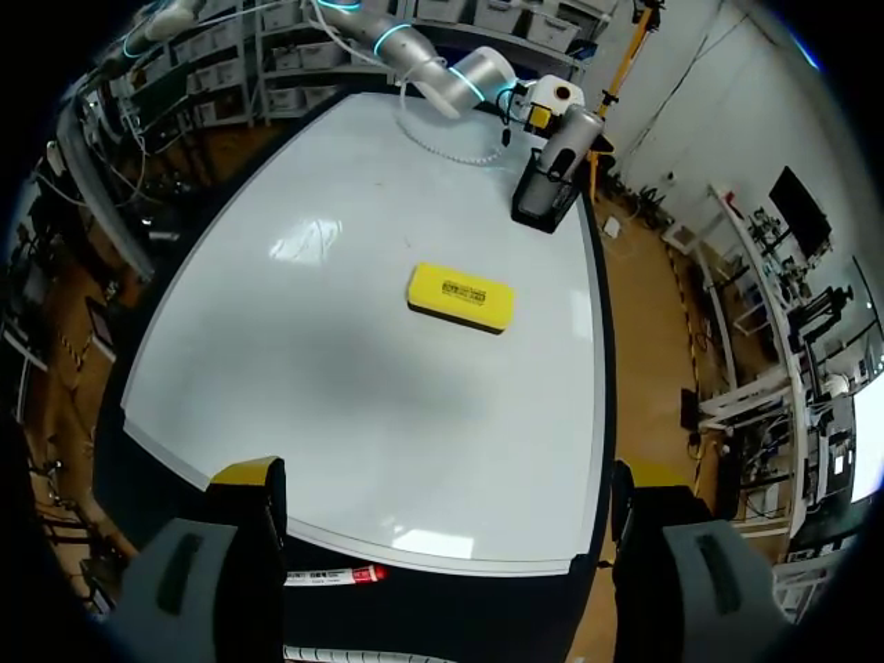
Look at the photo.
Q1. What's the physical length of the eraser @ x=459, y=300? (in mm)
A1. Approximately 112 mm.

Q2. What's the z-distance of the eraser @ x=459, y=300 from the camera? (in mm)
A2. Looks like 295 mm.

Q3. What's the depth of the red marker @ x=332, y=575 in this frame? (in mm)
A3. Close to 180 mm.

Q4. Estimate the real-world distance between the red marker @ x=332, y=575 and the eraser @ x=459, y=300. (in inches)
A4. Just about 11.8 in.

